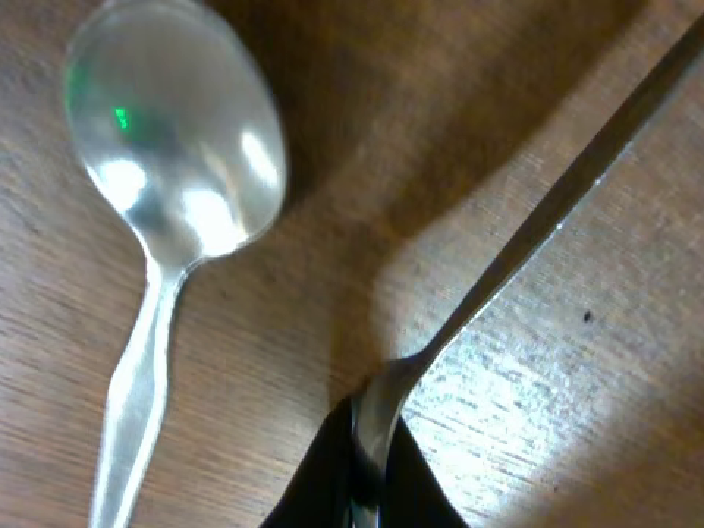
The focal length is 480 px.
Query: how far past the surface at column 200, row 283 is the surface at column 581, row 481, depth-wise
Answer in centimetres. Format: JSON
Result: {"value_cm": 2.6}
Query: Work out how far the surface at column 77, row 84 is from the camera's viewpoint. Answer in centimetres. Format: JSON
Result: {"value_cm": 6.4}
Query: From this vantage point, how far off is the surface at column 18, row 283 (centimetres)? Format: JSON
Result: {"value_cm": 8.4}
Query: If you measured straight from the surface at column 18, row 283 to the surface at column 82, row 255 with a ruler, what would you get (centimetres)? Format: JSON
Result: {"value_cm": 1.4}
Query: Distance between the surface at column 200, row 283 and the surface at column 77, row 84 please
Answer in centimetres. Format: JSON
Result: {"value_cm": 3.5}
